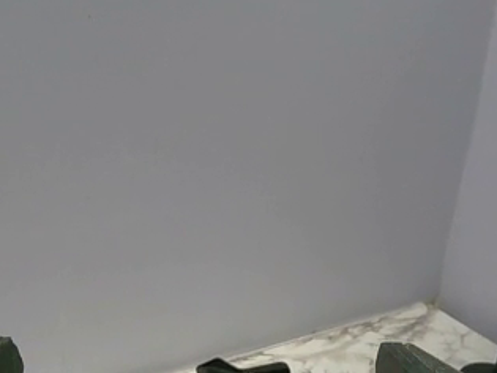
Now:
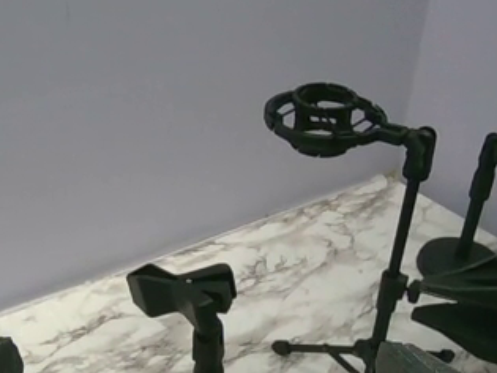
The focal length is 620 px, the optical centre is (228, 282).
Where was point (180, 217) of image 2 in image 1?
[234, 327]
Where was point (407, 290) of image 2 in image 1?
out of view
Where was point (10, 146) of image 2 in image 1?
[94, 252]
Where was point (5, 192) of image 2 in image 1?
[84, 292]
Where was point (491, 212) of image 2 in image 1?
out of view
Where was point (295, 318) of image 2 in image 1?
out of view
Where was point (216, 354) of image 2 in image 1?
out of view
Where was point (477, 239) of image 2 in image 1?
out of view
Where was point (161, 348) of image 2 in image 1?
out of view
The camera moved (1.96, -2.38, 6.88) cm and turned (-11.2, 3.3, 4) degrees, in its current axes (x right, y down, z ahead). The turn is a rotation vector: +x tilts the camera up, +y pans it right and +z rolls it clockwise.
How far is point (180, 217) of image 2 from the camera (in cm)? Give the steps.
Match in image 1: (234, 327)
Lens distortion: small
Corrected for the turn = (234, 327) rotated by (11.2, -3.3, -4) degrees = (197, 206)
Disparity in x = 197 - 180 = 17 px
Pixels from centre = 197 - 228 = -31 px
Depth = (focal length * move right - pixels from centre * move ahead) / disparity = (620 * 1.96 - (-31) * 6.88) / 17 = (1215.2 - (-213.28)) / 17 = 1428.48 / 17 = 84.0 cm
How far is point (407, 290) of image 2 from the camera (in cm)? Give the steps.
Match in image 1: out of view, so can't triangulate
Estimated depth ≈ 54.8 cm
